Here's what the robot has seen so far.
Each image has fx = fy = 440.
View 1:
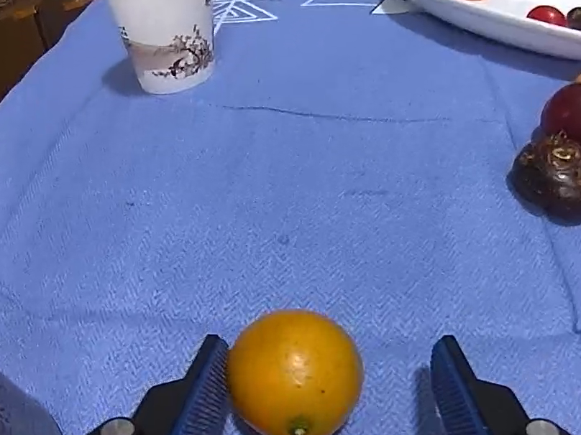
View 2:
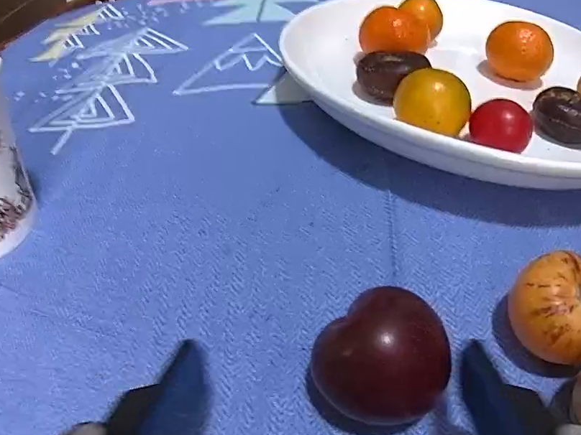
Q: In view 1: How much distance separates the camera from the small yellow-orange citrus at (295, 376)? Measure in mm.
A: About 92 millimetres.
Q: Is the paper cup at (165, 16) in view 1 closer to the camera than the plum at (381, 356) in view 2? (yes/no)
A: No.
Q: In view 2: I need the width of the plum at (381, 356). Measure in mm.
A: About 38 millimetres.
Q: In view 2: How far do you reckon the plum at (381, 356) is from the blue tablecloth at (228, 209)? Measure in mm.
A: About 113 millimetres.
